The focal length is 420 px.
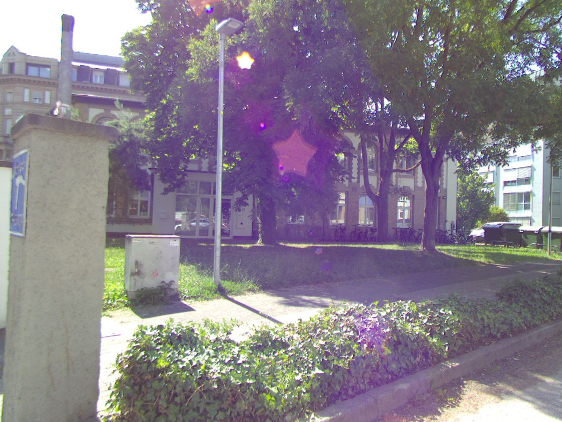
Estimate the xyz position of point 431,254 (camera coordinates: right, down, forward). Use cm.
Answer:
(526, 147, 1451)

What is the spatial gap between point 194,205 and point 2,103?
120ft

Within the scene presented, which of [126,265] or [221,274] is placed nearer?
[126,265]

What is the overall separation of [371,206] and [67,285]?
2423 cm

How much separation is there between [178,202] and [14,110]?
34403 millimetres

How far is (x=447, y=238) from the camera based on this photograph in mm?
27715

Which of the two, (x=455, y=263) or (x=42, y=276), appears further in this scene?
(x=455, y=263)

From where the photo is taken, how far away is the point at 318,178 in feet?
48.3

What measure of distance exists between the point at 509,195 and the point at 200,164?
4447cm

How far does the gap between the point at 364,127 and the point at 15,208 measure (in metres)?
40.7

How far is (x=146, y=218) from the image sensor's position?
25.6 m

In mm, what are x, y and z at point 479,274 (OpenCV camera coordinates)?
(4967, 1540, 10324)

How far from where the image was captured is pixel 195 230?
79.4 feet

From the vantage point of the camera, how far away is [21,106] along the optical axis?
48640mm

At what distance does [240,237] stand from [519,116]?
18409 mm

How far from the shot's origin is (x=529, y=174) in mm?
50960

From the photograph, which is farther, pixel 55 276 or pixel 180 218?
pixel 180 218

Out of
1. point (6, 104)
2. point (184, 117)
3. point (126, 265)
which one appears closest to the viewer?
point (126, 265)

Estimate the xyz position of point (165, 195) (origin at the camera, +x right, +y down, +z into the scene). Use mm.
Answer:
(-6445, -804, 23820)

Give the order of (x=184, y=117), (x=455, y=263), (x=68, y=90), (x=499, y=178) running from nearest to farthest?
(x=68, y=90) → (x=455, y=263) → (x=184, y=117) → (x=499, y=178)

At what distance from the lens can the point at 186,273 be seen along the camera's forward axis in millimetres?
8273

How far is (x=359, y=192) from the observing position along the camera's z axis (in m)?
28.4

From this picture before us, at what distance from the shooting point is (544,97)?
24.4ft
